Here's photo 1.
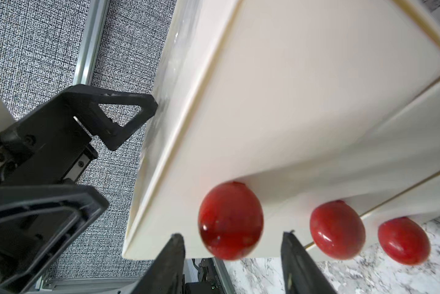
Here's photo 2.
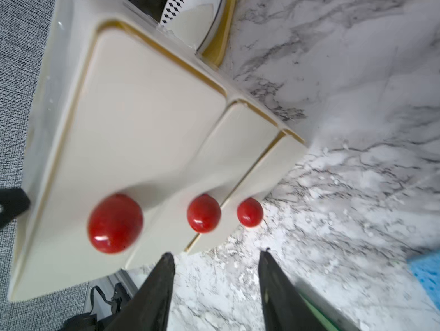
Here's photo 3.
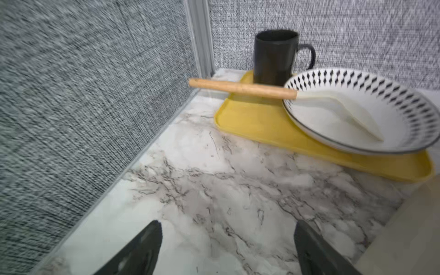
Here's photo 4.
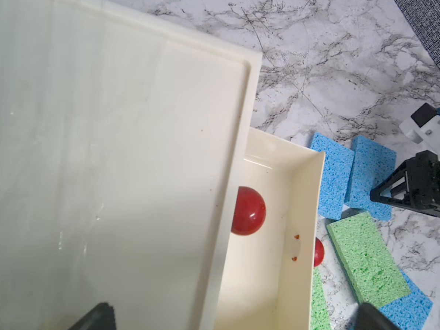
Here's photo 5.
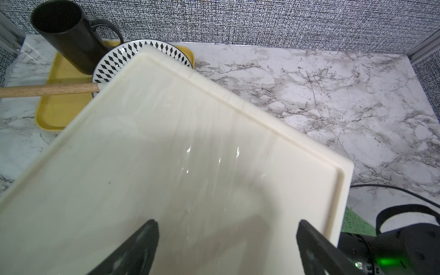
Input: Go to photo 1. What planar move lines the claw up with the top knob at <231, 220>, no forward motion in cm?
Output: left: 0.1, up: 1.6
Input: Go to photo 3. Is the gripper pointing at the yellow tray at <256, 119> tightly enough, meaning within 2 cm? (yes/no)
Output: No
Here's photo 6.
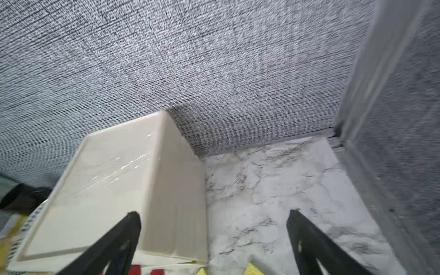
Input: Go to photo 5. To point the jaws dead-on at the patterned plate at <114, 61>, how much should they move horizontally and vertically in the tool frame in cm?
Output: left: 23.7, up: 7.9
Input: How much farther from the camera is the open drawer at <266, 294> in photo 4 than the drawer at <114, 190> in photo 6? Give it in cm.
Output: 8.4
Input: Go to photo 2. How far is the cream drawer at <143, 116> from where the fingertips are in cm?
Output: 7.7
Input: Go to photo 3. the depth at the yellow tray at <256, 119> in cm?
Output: 26.0
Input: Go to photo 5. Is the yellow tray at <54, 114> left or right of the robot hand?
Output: left
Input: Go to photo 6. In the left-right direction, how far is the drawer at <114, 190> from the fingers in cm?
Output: left: 14.0
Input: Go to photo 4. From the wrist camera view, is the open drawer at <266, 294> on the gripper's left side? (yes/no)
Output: No
